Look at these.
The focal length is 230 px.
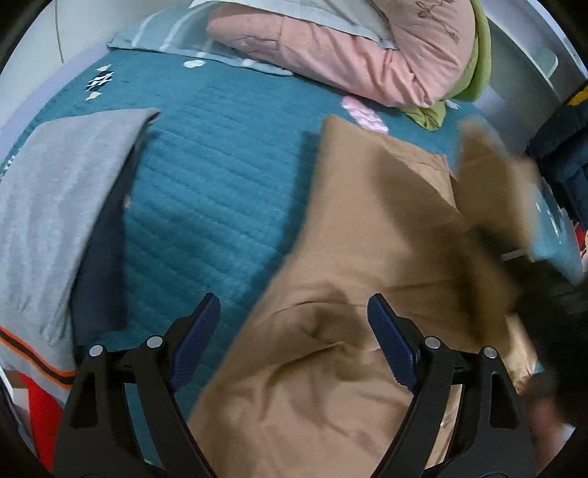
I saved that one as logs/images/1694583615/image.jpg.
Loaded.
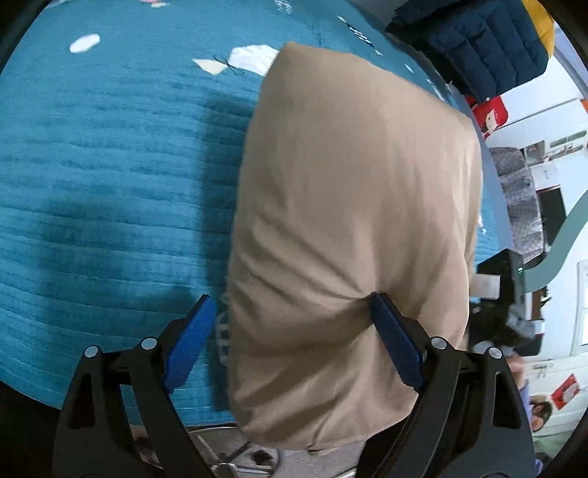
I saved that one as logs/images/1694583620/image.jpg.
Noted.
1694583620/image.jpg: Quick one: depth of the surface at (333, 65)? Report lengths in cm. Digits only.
9.9
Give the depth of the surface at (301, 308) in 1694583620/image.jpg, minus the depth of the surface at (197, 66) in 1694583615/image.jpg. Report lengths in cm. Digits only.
-17.5
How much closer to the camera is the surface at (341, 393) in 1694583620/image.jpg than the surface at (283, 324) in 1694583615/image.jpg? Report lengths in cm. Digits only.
3.2
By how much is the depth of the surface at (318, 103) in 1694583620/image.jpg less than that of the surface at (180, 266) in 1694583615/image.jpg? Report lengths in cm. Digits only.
6.4
